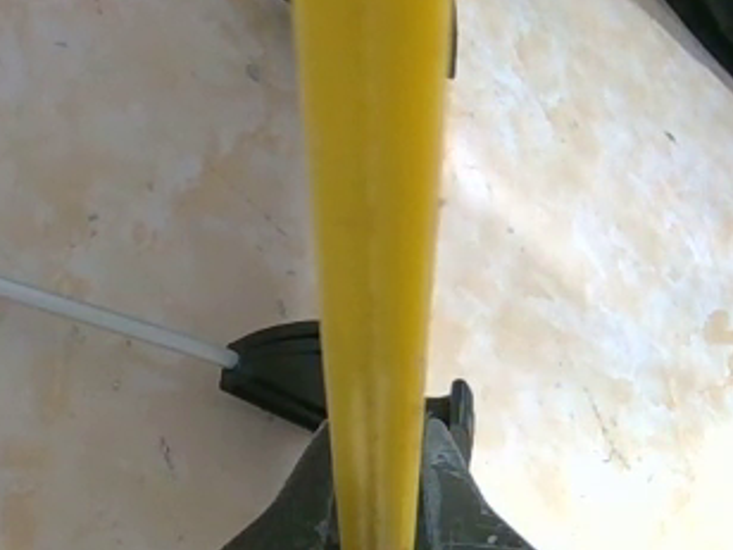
Relative to the camera, the spot at pixel x=389, y=298 sits at a depth of 2.7 inches.
The camera is separated from the spot at pixel x=653, y=305 by 16.3 inches.
In this image, the depth of the spot at pixel x=353, y=227 is roughly 2.6 inches.
The depth of the spot at pixel x=531, y=405 exceeds that of the spot at pixel x=115, y=396 by 3.6 inches.
The estimated depth of the spot at pixel x=529, y=298 from the camera is 14.4 inches.
The 3D distance between the spot at pixel x=529, y=298 and the spot at pixel x=389, y=298 comes to 11.8 inches.
Judging by eye, the spot at pixel x=617, y=251 is 16.4 inches from the camera.
